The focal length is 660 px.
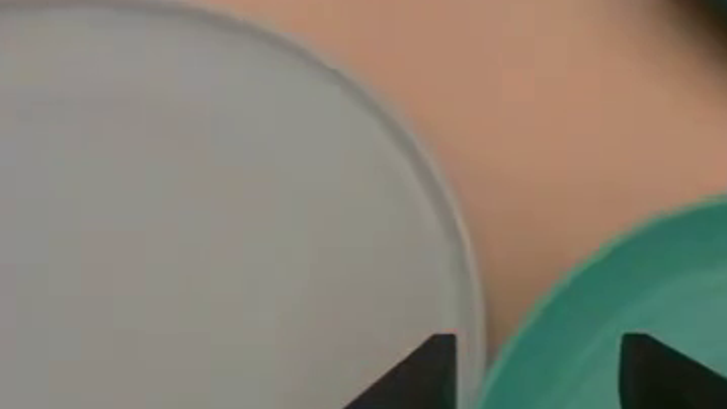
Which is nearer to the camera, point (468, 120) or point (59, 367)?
point (59, 367)

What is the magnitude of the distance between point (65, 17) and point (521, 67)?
17.2 centimetres

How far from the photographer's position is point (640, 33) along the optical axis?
0.28m

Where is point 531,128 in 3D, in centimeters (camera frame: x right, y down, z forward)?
(6.5, -2.9, 25.0)

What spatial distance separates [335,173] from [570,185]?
8.5 centimetres

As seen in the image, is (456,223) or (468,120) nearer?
(456,223)

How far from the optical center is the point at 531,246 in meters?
0.22

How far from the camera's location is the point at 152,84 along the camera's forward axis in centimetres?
24.5

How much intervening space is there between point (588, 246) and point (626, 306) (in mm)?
40

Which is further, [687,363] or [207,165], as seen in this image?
[207,165]

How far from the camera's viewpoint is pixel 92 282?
0.662 ft

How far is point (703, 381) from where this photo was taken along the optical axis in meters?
0.08

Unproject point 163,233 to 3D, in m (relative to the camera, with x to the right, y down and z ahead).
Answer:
(-0.059, 0.009, 0.211)

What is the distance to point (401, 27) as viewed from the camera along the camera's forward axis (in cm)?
28.4

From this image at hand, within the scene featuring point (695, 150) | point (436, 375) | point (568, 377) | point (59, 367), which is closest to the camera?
point (436, 375)

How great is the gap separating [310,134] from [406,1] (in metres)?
0.10

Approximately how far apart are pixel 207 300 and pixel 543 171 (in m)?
0.12

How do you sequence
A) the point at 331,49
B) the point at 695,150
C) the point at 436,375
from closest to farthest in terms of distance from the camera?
the point at 436,375 → the point at 695,150 → the point at 331,49

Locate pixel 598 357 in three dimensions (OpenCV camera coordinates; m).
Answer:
(0.065, 0.042, 0.171)

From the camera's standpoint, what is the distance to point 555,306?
0.17 metres

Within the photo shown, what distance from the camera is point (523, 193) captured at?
231mm

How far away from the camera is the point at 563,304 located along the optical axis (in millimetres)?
170

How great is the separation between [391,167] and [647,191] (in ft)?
0.31
